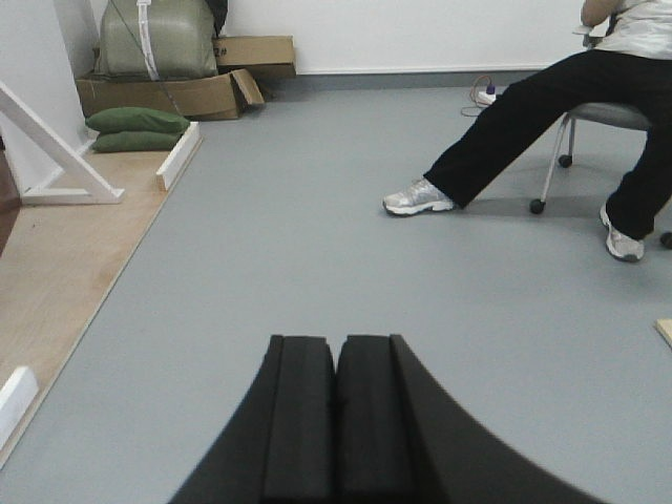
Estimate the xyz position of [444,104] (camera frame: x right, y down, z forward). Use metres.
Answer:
(0.664, -0.787, 3.165)

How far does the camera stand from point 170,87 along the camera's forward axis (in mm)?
2883

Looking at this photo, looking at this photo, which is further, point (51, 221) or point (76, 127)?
point (76, 127)

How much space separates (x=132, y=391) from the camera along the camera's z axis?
1.295 m

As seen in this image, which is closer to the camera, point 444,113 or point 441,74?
point 444,113

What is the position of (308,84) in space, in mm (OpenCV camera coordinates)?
(-176, -993, 3460)

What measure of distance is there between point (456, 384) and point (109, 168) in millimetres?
1874

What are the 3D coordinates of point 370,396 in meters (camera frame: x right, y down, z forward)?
(0.008, 0.035, 0.113)

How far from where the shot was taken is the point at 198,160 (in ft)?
8.309

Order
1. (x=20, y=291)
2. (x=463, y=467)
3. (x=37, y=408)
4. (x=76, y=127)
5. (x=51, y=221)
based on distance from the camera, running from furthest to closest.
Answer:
(x=76, y=127) > (x=51, y=221) > (x=20, y=291) > (x=37, y=408) > (x=463, y=467)

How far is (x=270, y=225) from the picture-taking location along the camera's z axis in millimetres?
1981

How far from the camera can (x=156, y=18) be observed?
9.187 feet

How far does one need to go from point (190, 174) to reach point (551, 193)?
1564 mm

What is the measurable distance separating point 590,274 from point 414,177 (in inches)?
34.38

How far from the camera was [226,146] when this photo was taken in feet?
8.766

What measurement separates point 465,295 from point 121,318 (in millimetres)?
1025

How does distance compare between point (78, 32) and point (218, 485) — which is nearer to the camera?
point (218, 485)

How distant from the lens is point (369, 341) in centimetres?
13.6

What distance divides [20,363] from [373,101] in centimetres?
245.8

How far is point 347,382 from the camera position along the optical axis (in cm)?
11.7

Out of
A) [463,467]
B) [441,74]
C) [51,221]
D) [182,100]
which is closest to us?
[463,467]

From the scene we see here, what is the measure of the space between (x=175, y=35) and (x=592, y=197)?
7.234 ft

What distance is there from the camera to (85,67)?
313.0 cm
